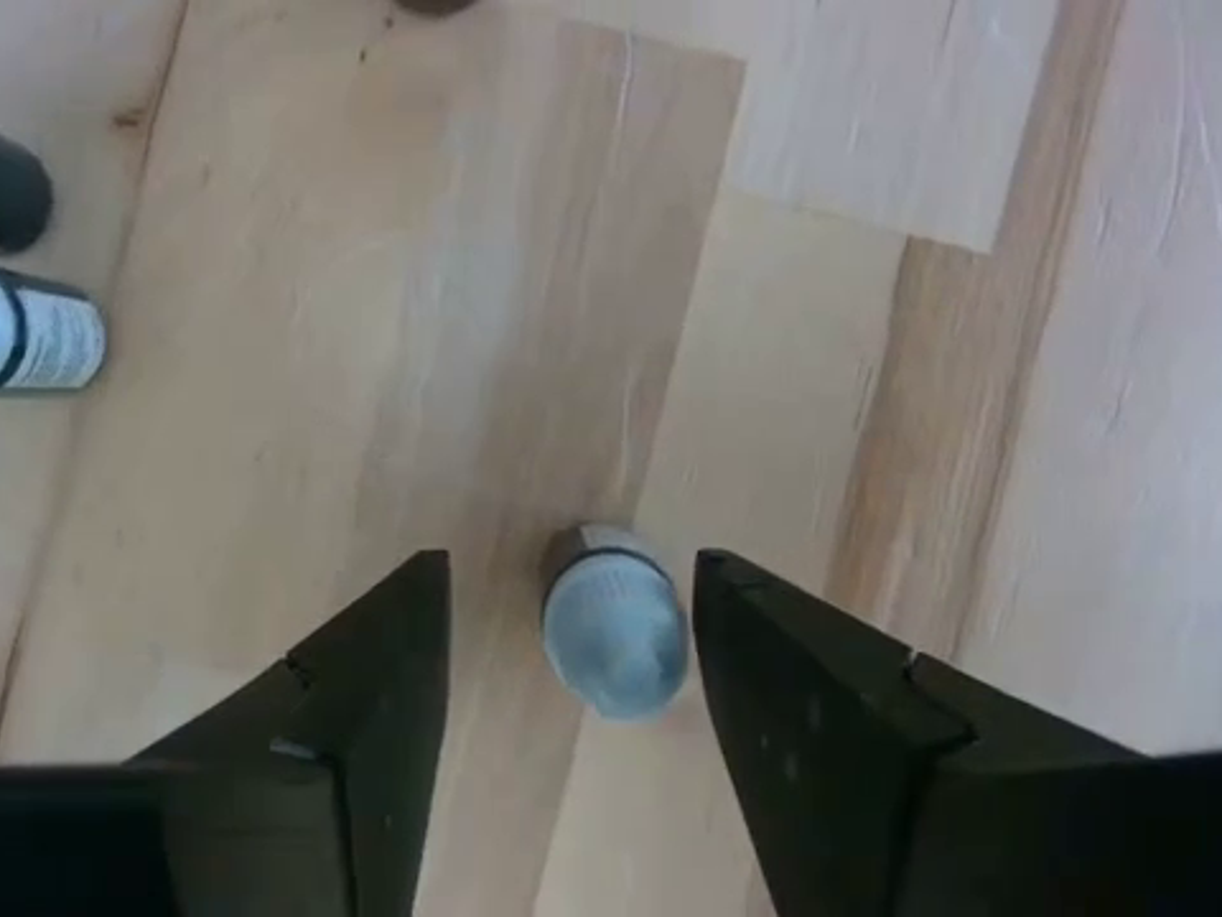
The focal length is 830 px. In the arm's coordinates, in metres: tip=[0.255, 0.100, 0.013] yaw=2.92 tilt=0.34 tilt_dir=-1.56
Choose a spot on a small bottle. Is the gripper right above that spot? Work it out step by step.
Small bottle: pixel (612, 620)
Spot straight below the gripper: (588, 596)
Gap right in the picture ≈ 0.002 m
Gap up in the picture ≈ -0.001 m
Picture right, in the arm's axes = (cos(yaw), sin(yaw)) = (cos(2.92), sin(2.92)) = (-0.976, 0.220)
Picture up, in the arm's axes = (-sin(yaw), cos(yaw)) = (-0.220, -0.976)
Move = gap right * picture right + gap up * picture up = 0.002 * (-0.976, 0.220) + (-0.001) * (-0.220, -0.976) = (-0.002, 0.001) m
New position = tip + move = (0.255, 0.100) + (-0.002, 0.001) = (0.253, 0.101) m
Distance to move = sqrt((-0.002)^2 + 0.001^2) = 0.002 m
Lined up (within 0.02 m)? 0.002 < 0.02, so yes
